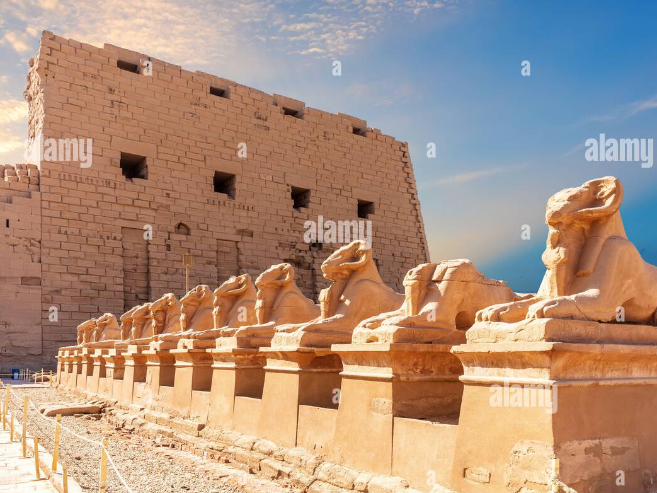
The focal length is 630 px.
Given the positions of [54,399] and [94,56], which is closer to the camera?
[54,399]

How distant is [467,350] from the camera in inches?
137

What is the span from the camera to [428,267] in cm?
463

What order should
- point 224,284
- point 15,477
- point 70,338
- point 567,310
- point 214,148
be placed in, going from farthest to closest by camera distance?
1. point 214,148
2. point 70,338
3. point 224,284
4. point 15,477
5. point 567,310

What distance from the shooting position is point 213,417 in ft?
22.1

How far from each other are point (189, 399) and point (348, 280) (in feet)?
9.79

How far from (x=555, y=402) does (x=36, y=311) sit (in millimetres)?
17571

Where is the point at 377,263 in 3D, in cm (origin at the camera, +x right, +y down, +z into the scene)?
(200, 72, 2585)

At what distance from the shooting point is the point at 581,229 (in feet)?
12.7

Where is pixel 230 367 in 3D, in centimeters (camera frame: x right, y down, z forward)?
(-101, 126, 651)

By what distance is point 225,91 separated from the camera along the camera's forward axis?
2319cm

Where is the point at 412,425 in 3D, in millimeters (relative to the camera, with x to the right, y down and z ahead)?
(520, 1112, 3870)

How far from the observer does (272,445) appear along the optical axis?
17.7 ft

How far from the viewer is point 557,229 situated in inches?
151

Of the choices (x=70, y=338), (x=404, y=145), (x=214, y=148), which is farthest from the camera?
(x=404, y=145)

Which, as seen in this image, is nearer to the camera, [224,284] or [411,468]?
[411,468]

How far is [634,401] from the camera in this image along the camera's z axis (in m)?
3.49

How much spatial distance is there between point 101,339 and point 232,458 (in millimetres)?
8835

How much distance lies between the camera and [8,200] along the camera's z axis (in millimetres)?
18081

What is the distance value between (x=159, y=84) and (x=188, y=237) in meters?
5.30

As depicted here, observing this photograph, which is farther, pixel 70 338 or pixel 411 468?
pixel 70 338

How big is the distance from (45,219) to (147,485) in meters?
15.1

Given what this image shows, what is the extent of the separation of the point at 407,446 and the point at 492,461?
0.72 meters
